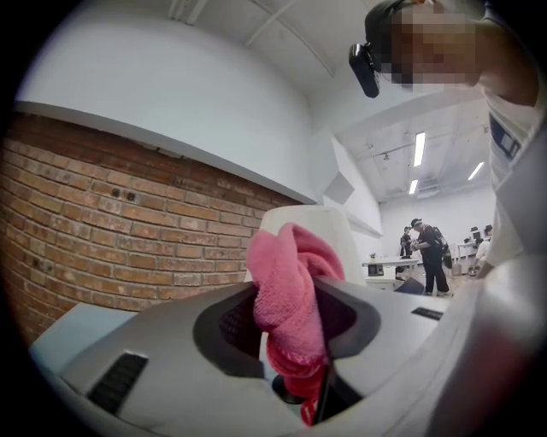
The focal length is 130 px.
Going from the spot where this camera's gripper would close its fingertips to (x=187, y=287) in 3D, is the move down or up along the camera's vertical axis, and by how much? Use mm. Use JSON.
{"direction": "down", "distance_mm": 243}

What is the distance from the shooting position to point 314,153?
107.8cm

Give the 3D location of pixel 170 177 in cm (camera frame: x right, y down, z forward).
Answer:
(-47.7, -16.1, 44.3)

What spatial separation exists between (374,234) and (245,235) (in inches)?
157.57

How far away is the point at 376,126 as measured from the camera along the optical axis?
91.9 centimetres

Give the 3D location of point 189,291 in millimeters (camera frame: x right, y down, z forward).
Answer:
(-378, 316, 417)

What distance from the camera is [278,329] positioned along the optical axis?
0.061 m

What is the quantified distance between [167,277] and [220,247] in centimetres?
26.0

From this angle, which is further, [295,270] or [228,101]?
[228,101]

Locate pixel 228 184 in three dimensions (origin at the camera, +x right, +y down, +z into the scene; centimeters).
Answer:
(-27.6, -16.0, 64.0)

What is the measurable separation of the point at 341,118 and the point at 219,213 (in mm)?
1408

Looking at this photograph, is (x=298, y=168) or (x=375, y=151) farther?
(x=375, y=151)

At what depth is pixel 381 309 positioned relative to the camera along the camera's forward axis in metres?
0.038

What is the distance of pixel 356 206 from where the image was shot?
5.902 ft

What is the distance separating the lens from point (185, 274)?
42.7 centimetres

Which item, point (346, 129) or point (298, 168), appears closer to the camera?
point (298, 168)

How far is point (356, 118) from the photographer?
0.927 metres

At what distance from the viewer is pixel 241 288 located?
0.237ft

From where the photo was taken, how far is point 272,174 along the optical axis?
0.694 metres

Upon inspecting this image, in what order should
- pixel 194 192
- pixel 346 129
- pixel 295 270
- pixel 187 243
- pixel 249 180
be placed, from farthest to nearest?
pixel 346 129 → pixel 249 180 → pixel 194 192 → pixel 187 243 → pixel 295 270

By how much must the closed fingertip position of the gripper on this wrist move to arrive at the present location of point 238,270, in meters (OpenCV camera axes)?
(-0.218, 0.223, 0.486)

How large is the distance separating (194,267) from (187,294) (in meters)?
0.116

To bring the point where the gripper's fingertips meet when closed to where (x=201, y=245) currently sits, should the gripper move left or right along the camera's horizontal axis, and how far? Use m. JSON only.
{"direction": "left", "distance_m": 0.354}

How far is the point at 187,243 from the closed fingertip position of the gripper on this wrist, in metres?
0.534

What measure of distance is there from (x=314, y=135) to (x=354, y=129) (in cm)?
40.6

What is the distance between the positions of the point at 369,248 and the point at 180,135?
3542mm

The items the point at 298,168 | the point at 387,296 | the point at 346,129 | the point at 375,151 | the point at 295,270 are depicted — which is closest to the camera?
the point at 387,296
